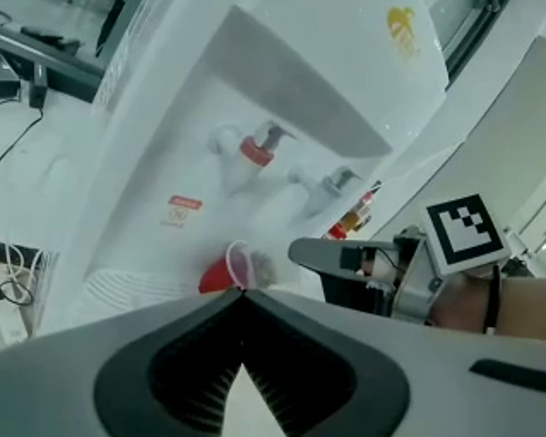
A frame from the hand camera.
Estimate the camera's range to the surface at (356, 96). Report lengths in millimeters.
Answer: 193 millimeters
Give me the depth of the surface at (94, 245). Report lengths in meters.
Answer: 0.192 meters
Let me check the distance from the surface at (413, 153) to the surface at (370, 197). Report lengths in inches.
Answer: 16.5 inches
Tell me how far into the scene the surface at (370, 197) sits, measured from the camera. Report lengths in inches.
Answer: 47.8 inches
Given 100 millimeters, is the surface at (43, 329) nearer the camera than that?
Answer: nope
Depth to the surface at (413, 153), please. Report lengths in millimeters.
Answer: 1334 millimeters
